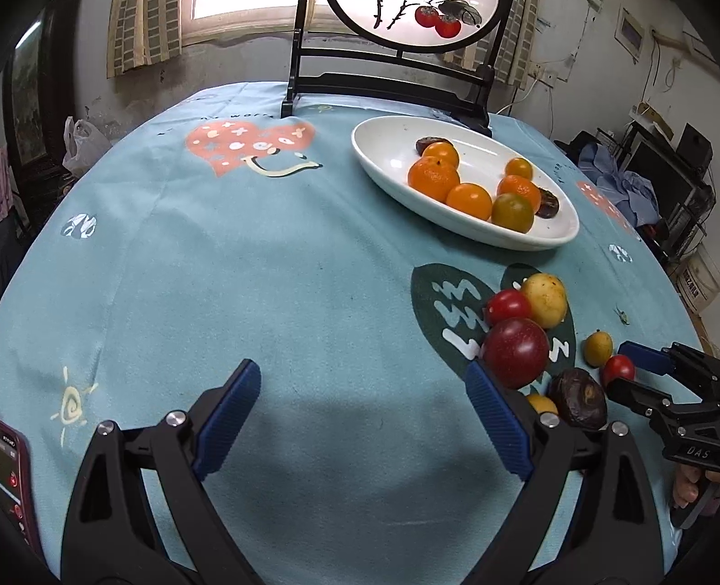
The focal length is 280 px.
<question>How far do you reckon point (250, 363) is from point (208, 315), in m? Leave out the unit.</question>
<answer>0.055</answer>
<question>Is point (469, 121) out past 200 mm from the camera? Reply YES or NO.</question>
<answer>YES.</answer>
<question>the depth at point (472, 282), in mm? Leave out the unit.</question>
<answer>185</answer>
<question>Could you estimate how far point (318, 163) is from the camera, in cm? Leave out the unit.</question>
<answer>26.2</answer>
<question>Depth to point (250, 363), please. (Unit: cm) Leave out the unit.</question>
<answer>10.6</answer>
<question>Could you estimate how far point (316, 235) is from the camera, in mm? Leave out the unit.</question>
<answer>189</answer>
